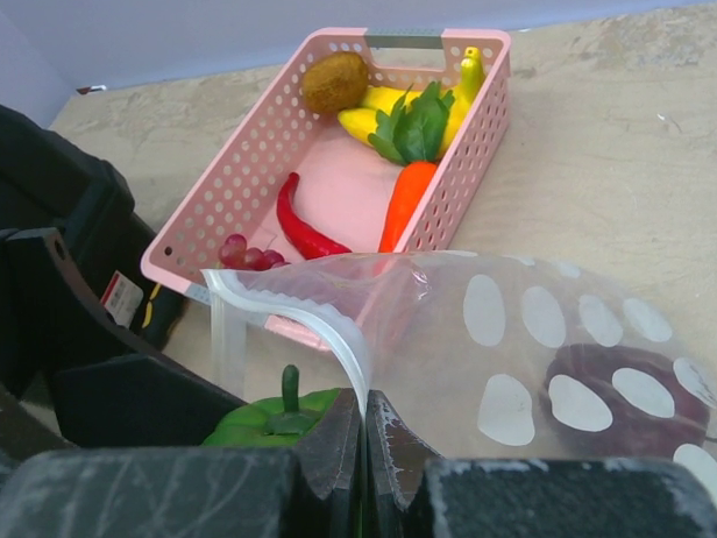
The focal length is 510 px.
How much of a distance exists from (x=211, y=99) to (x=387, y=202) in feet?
1.113

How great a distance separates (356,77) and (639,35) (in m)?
0.269

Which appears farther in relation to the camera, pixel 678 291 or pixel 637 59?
pixel 637 59

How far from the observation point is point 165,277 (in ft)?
1.271

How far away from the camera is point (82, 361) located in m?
0.179

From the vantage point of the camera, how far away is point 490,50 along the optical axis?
1.347ft

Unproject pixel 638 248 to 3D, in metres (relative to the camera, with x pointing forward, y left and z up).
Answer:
(0.358, -0.202, 0.015)

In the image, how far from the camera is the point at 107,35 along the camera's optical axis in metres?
0.722

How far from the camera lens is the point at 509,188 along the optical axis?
0.426m

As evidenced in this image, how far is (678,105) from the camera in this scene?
0.410 meters

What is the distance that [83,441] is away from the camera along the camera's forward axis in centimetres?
18.3

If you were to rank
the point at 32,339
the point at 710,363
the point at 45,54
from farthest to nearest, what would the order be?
1. the point at 45,54
2. the point at 710,363
3. the point at 32,339

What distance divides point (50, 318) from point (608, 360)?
25.0cm

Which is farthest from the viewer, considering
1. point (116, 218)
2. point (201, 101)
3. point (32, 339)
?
point (201, 101)

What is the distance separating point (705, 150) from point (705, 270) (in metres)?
0.108

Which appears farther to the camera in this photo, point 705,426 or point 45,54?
point 45,54

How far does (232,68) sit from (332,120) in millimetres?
261

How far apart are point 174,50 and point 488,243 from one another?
556mm

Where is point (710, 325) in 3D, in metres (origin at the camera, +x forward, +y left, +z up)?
(0.315, -0.226, -0.036)

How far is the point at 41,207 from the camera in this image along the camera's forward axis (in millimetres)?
382

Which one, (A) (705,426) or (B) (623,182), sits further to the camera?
(B) (623,182)

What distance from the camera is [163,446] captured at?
0.630 ft

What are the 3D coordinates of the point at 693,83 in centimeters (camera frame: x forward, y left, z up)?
(41.8, -28.3, 15.7)
